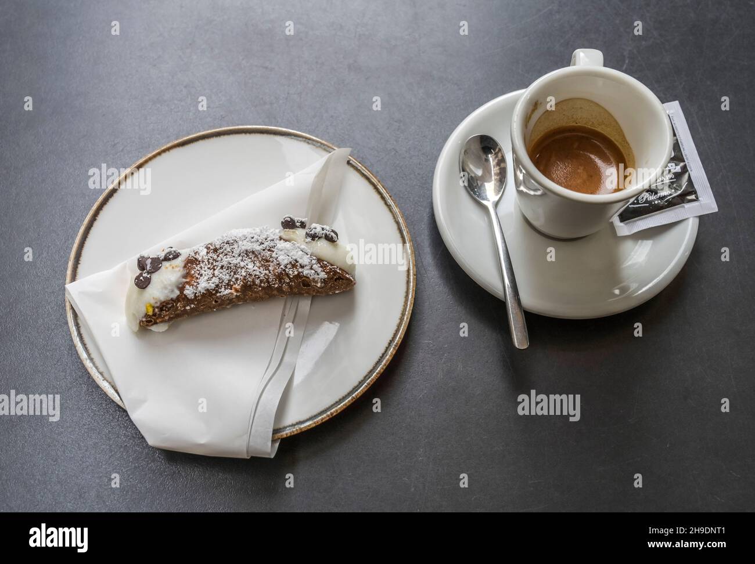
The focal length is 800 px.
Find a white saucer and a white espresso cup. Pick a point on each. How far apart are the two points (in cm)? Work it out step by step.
White saucer: pixel (575, 262), depth: about 39.7 cm
White espresso cup: pixel (627, 115), depth: about 37.1 cm
Offset across the image: about 7.0 cm
Depth offset = 39.7 - 37.1 = 2.6 cm
Total distance = sqrt(offset across the image^2 + depth offset^2) = sqrt(7.0^2 + 2.6^2) = 7.5 cm
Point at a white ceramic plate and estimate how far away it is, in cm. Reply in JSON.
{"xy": [226, 183], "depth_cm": 40.8}
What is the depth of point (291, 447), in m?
0.404
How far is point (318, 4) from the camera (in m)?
0.454
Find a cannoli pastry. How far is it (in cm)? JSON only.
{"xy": [238, 272], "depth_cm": 38.6}
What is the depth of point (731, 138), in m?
0.441
